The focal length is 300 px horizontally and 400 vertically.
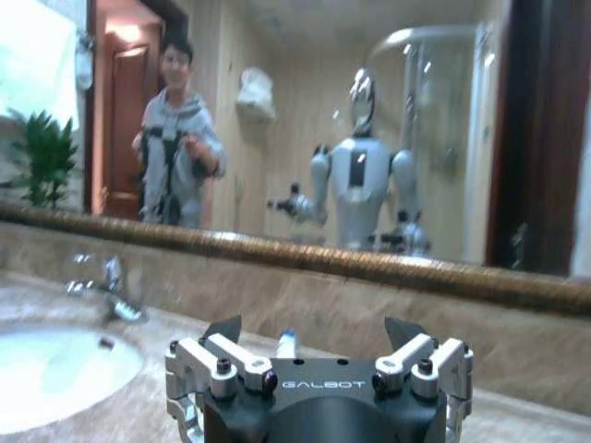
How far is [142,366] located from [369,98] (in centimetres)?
115.2

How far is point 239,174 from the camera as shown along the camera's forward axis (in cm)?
245.8

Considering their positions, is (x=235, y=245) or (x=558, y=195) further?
(x=558, y=195)

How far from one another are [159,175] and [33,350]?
41.74 inches

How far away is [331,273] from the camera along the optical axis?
64.7cm

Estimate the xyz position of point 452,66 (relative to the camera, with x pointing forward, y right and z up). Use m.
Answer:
(2.117, 1.107, 0.860)

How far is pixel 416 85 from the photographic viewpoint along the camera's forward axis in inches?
82.30

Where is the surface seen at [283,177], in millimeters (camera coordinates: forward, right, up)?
(2801, -133, 352)

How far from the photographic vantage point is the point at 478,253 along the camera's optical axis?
70.69 inches

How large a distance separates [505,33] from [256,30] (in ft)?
6.073

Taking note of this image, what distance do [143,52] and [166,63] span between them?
2.344 feet

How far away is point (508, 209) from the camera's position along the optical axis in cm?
135.3

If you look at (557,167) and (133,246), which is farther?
(557,167)

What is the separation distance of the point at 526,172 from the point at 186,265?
1.410 metres

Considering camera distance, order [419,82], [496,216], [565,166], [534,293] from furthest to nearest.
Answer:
[419,82]
[496,216]
[565,166]
[534,293]

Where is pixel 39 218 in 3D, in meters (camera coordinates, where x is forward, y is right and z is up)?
(0.931, -0.804, 0.023)

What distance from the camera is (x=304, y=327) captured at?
67.0 centimetres

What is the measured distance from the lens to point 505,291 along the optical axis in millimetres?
535

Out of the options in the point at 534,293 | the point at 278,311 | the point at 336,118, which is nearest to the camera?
the point at 534,293

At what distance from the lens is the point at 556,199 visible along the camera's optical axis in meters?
1.112

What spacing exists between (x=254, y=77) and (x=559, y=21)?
1.858 metres

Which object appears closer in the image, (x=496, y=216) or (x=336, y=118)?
(x=496, y=216)

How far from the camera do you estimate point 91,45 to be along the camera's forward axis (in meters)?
1.950
